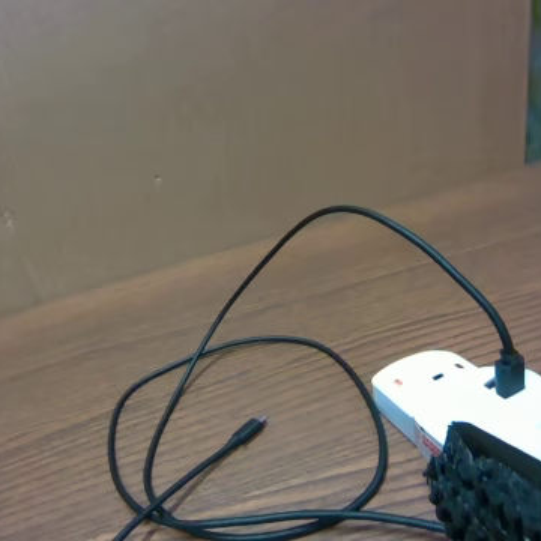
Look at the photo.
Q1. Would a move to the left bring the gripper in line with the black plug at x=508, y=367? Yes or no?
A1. no

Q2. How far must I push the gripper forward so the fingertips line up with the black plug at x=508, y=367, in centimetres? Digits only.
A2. 14.3

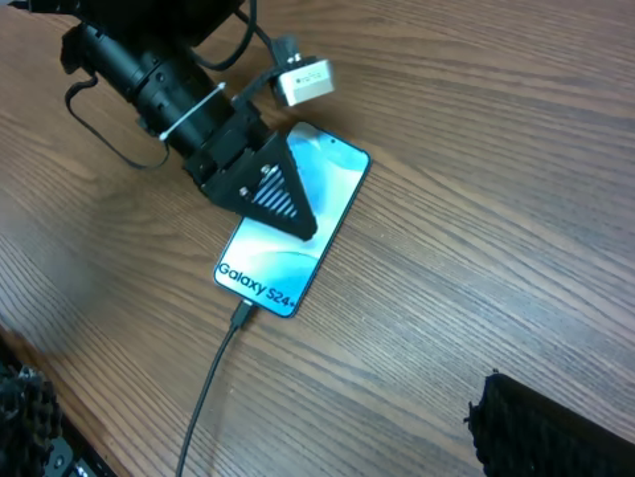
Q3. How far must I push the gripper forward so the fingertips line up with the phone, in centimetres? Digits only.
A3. 25.7

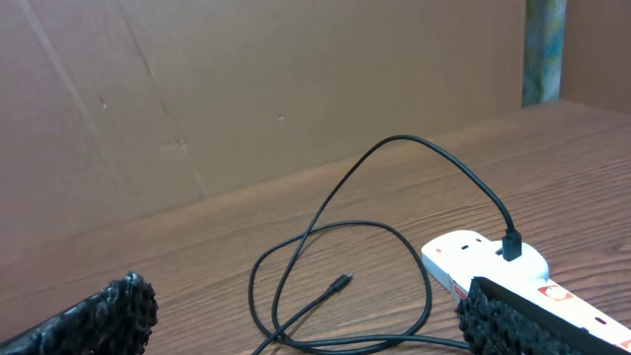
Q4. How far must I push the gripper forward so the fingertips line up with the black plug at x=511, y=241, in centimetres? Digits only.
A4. 14.2

